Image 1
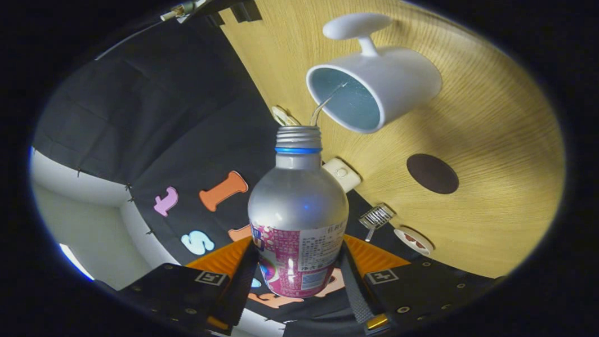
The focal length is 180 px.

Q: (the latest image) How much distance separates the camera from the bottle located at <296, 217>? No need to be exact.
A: Looks like 10 cm.
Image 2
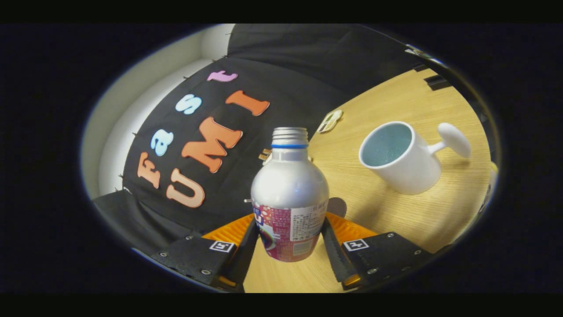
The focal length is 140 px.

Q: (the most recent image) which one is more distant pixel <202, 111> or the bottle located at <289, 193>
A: Pixel <202, 111> is the farther one.
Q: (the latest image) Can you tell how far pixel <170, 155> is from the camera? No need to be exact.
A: 64 cm or so.
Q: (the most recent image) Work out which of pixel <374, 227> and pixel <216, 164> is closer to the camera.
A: Pixel <374, 227> sits closer.
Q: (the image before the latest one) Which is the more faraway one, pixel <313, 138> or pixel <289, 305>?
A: Pixel <289, 305> is further.
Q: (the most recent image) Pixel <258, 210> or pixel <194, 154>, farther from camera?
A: I'd go with pixel <194, 154>.
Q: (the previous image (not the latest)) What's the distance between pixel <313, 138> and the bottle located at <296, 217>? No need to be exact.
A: It's about 5 cm.
